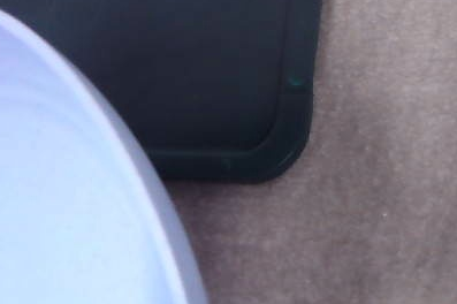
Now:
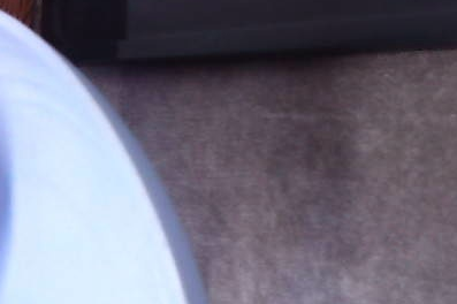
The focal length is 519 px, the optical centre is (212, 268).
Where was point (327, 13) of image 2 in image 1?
hidden
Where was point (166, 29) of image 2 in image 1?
out of view
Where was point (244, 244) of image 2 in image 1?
out of view
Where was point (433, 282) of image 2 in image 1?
out of view
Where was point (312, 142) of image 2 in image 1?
hidden
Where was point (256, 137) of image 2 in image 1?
hidden
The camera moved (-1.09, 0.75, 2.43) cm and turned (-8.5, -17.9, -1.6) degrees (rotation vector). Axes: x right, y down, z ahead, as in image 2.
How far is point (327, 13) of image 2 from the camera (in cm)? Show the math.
In image 1: hidden, so can't triangulate
Depth ≈ 19.9 cm
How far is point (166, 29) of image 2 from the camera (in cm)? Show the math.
In image 1: out of view, so can't triangulate
Depth ≈ 24.9 cm
